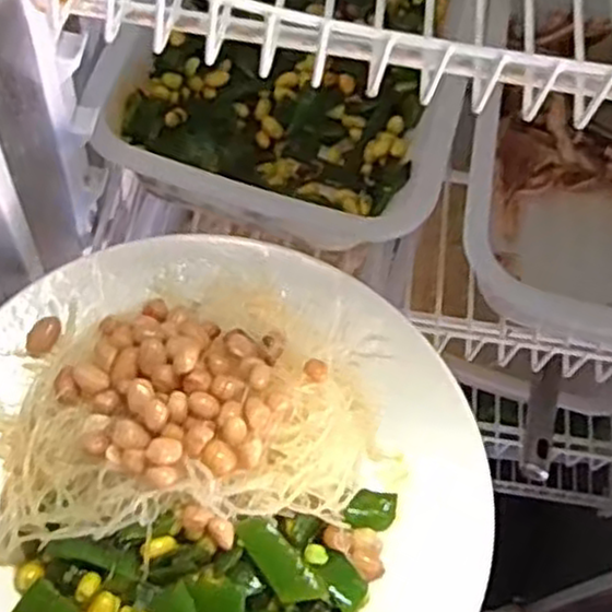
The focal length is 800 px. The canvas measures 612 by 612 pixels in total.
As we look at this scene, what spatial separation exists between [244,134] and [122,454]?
11.46 inches

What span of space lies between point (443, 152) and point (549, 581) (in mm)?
757

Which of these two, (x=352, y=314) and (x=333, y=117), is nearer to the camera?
(x=352, y=314)

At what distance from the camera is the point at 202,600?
30.7cm

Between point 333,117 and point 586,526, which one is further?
point 586,526

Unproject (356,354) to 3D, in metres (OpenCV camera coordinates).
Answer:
(0.024, 0.024, 0.383)

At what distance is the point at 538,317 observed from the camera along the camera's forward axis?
1.654 ft

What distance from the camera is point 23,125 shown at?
1.224 ft

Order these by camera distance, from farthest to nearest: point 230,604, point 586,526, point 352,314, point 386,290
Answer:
point 586,526 > point 386,290 > point 352,314 > point 230,604

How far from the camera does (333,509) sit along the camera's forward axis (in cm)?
33.1

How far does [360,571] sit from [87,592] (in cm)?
11.4

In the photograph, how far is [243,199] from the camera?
482 mm

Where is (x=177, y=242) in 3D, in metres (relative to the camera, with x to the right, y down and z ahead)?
(-0.062, -0.031, 0.387)

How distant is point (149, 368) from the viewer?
0.34 meters

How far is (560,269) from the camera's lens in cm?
53.9

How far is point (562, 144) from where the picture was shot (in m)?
0.56

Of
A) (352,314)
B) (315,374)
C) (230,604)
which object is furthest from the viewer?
(352,314)

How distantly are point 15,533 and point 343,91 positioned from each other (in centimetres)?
35.7

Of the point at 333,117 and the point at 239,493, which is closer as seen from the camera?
the point at 239,493

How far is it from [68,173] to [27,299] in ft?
0.36

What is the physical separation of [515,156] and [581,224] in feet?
0.20

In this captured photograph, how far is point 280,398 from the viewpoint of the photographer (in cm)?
33.2

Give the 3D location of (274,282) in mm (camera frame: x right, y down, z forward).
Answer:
(-16, -11, 391)
